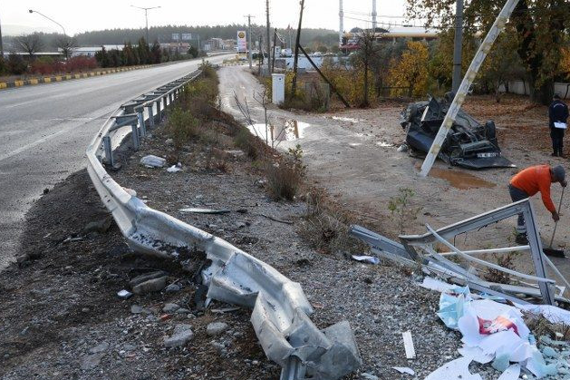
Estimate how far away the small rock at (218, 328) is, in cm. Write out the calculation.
Edge pixels: (206, 330), (228, 327)
Physical size ≈ 13.7 cm
Size in the image = √((228 − 206)² + (330 − 327)²) = 22 px
Focal length ≈ 590 px
Distance from the camera = focal length × physical size ÷ size in the image = 590 × 13.7 ÷ 22 = 367.4 cm
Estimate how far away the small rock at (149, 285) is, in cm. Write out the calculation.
Edge pixels: (132, 290), (166, 282)
Physical size ≈ 25.8 cm
Size in the image = √((166 − 132)² + (290 − 282)²) = 35 px
Distance from the camera = focal length × physical size ÷ size in the image = 590 × 25.8 ÷ 35 = 434.9 cm
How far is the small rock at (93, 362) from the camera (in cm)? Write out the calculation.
Edge pixels: (80, 368), (103, 353)
Physical size ≈ 15.8 cm
Size in the image = √((103 − 80)² + (368 − 353)²) = 27 px
Distance from the camera = focal length × physical size ÷ size in the image = 590 × 15.8 ÷ 27 = 345.3 cm
